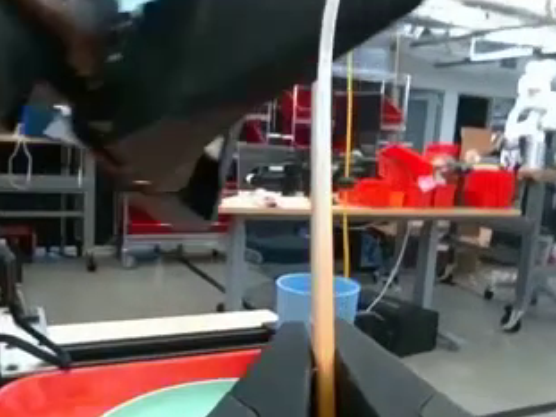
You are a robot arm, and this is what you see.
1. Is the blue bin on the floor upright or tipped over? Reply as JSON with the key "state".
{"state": "upright"}
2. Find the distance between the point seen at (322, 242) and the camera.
0.3 feet.
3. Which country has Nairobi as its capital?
Nairobi is the capital of Kenya.
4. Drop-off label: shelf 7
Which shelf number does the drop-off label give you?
Shelf 7
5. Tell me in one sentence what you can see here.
A cluttered workshop or lab with tables, red bins and shelving appears behind dark gripper fingers, with part of a red tray and a pale green round item in the foreground.
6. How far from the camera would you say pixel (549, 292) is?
12.1 feet.
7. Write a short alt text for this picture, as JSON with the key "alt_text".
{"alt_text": "Robot gripper's view of a busy workshop with worktables and storage bins"}
